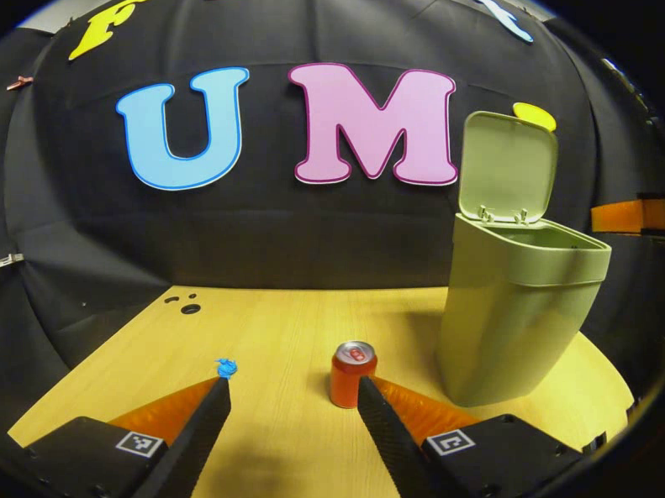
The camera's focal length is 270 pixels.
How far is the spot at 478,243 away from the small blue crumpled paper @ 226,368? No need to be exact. 18 inches.
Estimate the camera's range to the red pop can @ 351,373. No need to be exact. 12 inches.
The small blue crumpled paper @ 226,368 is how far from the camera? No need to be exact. 16 inches.
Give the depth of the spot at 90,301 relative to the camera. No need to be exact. 22 inches.
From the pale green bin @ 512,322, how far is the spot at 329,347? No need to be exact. 14 inches.
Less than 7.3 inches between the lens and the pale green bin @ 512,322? Nope.
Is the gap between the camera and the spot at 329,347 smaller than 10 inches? Nope.
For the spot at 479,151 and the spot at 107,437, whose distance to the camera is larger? The spot at 479,151.
